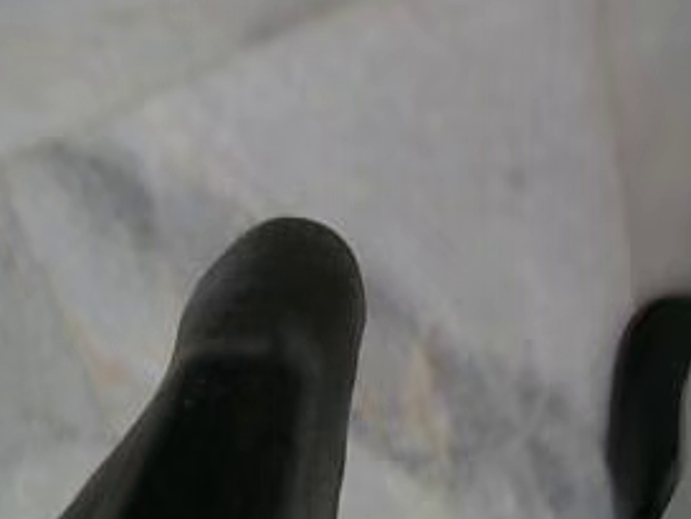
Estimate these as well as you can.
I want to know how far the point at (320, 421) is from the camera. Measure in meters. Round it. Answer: 0.08 meters
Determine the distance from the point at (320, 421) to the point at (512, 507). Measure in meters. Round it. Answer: 0.52 meters
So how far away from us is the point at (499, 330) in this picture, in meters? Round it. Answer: 0.59 meters
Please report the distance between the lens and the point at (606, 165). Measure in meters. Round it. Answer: 0.58 meters
